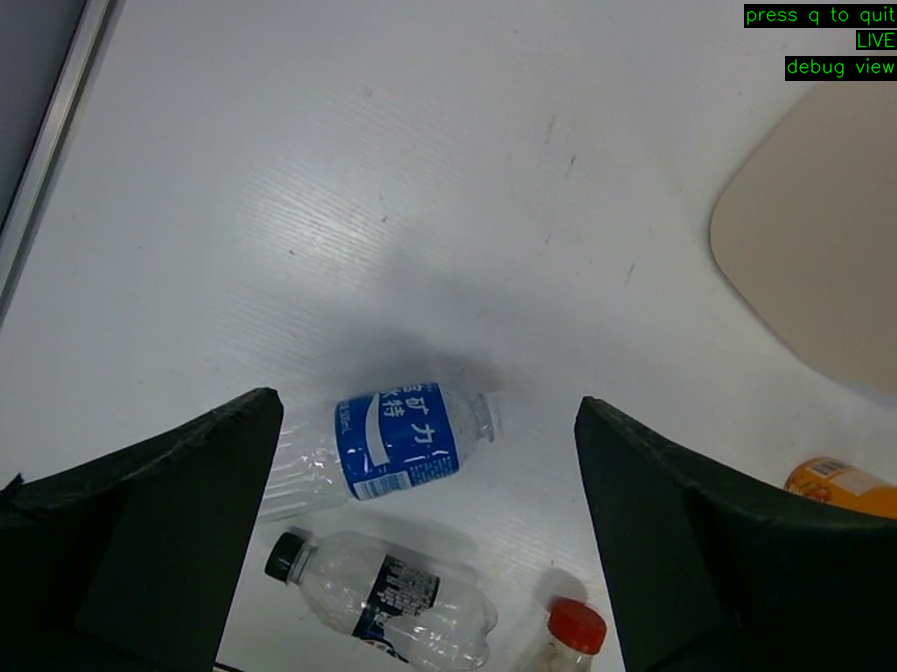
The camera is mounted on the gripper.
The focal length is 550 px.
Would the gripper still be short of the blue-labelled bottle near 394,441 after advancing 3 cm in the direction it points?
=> Yes
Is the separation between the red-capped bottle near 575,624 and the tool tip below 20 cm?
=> No
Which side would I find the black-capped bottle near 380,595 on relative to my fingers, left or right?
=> left
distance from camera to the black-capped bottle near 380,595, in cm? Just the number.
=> 35
